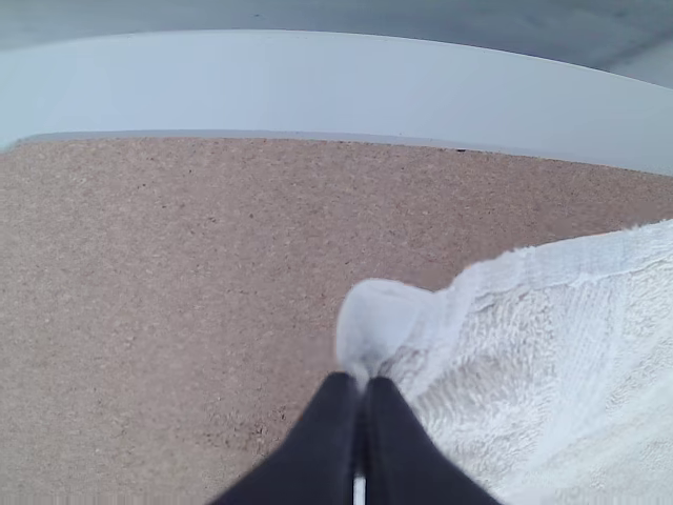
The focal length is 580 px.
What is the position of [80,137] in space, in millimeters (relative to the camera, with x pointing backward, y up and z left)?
(-202, 50, 113)

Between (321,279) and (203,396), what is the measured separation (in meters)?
0.066

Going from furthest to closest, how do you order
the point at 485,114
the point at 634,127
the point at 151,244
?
the point at 634,127 > the point at 485,114 > the point at 151,244

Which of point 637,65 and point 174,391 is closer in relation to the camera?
point 174,391

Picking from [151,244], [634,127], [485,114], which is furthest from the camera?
[634,127]

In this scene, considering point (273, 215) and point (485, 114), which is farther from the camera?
point (485, 114)

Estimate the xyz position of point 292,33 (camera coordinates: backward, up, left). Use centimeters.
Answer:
(-22.2, 9.5, 2.9)

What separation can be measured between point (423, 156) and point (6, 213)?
177 mm

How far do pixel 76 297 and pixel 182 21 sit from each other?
0.119 metres

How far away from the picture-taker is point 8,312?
0.196 metres

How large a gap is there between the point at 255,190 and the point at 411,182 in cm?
6.3

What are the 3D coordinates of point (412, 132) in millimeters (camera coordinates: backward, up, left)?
(-235, 54, -21)

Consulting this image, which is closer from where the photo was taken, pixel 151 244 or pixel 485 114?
pixel 151 244

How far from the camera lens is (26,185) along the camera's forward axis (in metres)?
0.197

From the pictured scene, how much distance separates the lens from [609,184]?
25.8 cm

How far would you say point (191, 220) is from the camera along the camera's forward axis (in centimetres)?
21.4

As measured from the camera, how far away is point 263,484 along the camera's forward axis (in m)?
0.058

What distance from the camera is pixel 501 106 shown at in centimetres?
24.3

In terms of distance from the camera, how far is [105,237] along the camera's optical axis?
206 mm

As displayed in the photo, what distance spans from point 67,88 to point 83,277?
7.8cm

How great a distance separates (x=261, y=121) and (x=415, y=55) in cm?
7.2

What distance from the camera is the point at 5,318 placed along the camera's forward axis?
19.5cm

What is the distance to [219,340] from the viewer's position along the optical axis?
0.217 m
